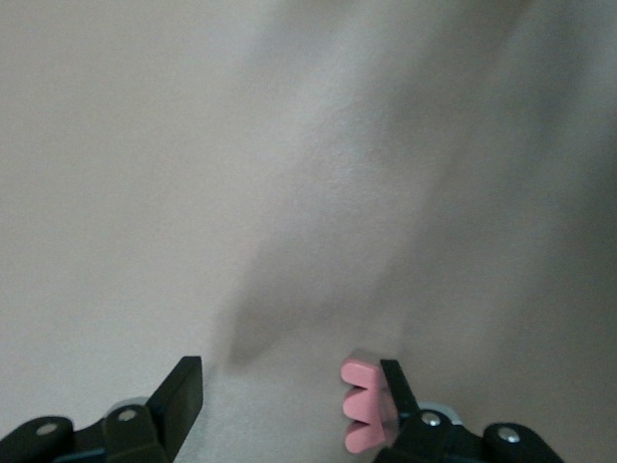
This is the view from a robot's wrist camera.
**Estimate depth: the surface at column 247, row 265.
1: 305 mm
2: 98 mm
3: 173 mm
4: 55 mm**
3: 173 mm

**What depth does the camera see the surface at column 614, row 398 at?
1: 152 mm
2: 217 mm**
1: 152 mm

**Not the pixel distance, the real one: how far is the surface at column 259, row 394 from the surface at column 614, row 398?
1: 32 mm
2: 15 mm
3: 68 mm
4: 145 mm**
4: 145 mm

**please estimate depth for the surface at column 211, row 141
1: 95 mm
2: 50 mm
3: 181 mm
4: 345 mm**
3: 181 mm

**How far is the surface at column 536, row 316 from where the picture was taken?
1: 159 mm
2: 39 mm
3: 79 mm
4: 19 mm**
1: 159 mm

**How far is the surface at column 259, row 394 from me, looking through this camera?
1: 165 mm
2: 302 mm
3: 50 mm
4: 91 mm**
1: 165 mm

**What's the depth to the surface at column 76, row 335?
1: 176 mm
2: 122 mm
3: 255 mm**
1: 176 mm

